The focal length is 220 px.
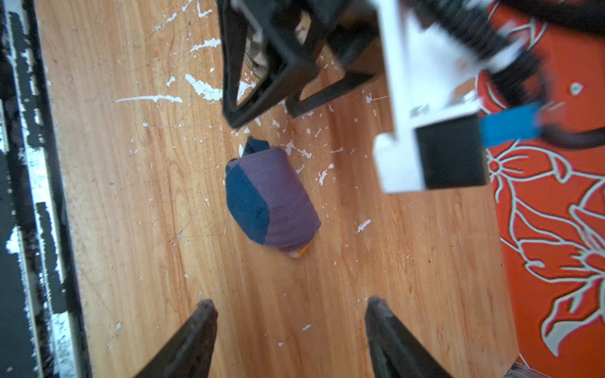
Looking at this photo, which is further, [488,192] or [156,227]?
[488,192]

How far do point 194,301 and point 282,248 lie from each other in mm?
89

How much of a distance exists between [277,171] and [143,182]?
0.114 m

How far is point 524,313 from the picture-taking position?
53.1cm

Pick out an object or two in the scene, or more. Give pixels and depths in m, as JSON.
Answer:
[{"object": "desk", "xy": [139, 198], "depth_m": 0.176}]

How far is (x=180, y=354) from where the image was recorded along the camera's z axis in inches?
2.53

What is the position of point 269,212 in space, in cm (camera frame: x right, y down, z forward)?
(-2.9, 1.8, 18.5)

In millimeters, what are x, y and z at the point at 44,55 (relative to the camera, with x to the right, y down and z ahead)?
(-192, -93, 151)

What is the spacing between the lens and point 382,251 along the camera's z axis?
1.056 feet

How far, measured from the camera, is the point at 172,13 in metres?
0.198

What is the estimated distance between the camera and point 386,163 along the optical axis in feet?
0.371

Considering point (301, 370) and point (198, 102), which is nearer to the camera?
point (198, 102)

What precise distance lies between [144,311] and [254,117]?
171 millimetres

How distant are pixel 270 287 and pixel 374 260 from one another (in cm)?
15.8

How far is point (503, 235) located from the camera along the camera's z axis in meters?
0.541

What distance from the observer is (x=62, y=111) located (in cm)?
15.5

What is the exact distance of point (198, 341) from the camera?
0.246 ft

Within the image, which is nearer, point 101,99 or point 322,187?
point 101,99
